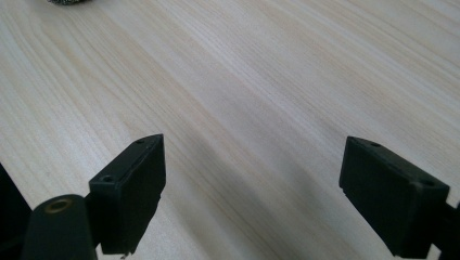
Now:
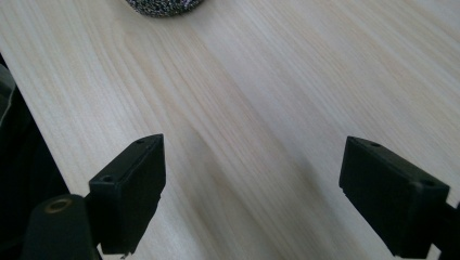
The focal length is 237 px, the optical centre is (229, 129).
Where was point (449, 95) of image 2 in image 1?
[316, 26]
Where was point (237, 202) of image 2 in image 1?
hidden
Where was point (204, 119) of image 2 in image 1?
[115, 79]
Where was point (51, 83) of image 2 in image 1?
out of view
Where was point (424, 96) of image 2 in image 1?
[297, 30]
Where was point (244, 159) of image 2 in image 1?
[152, 105]
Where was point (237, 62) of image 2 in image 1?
[140, 29]
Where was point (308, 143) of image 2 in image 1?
[205, 82]
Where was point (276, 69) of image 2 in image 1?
[173, 29]
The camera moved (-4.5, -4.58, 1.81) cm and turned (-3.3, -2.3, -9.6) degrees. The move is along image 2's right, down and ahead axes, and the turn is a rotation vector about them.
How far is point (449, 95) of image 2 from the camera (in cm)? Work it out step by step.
Same point in image 1: (316, 26)
Lens distortion: small
Without the rotation = (316, 26) rotated by (3.3, 2.3, 9.6) degrees = (347, 25)
Shift in x = 347 - 449 = -102 px
Pixels from centre = 347 - 229 = 118 px
Depth = (focal length · move right - pixels from centre · move ahead) / shift = (237 · (-4.5) - 118 · 1.81) / (-102) = (-1066.5 - 213.58) / (-102) = -1280.08 / (-102) = 12.5 cm
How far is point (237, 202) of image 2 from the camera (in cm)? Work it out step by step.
Same point in image 1: hidden, so can't triangulate
Estimated depth ≈ 11.9 cm
